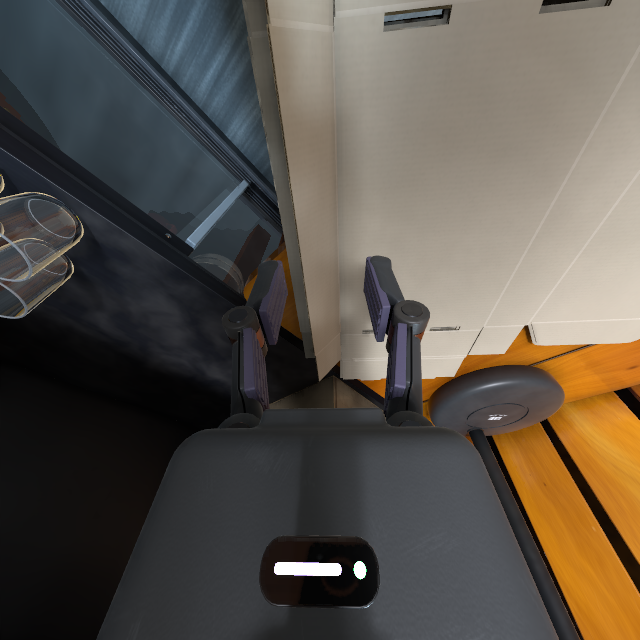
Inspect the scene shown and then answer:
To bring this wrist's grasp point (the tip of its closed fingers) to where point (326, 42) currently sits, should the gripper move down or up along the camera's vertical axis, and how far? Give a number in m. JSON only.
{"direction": "up", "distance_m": 0.121}

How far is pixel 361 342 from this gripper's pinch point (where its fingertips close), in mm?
159

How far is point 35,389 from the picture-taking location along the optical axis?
0.38 metres

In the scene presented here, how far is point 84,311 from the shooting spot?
0.974ft

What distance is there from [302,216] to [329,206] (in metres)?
0.03

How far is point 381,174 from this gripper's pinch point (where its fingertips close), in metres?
0.10

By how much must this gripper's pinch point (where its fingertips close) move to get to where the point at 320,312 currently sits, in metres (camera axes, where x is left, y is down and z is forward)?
(0.002, 0.011, 0.085)

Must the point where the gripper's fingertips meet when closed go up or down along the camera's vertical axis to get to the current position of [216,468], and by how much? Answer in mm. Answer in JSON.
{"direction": "down", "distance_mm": 48}

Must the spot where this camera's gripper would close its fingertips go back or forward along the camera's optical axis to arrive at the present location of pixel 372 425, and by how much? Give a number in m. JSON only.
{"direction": "back", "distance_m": 0.077}

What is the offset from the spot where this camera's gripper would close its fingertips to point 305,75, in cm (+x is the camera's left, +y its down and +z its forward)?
(1.0, -10.4, -1.7)

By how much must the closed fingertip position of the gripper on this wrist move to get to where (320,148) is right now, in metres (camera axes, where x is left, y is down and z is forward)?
(0.002, -0.086, 0.008)

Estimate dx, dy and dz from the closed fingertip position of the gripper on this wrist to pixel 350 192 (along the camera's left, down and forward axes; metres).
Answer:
(-0.019, -0.074, 0.036)

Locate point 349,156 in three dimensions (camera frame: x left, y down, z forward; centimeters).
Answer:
(-1.9, -10.7, 15.6)

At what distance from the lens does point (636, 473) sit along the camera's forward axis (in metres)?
0.32

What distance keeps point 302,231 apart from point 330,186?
1.46 inches

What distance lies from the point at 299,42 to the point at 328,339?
0.21m

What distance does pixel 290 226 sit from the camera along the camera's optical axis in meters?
0.19

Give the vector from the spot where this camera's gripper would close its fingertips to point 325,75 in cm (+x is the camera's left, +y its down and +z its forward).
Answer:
(0.0, -11.2, -0.9)

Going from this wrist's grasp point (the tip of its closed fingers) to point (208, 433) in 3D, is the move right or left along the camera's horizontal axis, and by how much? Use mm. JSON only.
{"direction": "left", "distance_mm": 29}

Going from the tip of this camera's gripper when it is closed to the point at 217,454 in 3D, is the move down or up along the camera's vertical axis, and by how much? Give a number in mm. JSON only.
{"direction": "down", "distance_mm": 47}
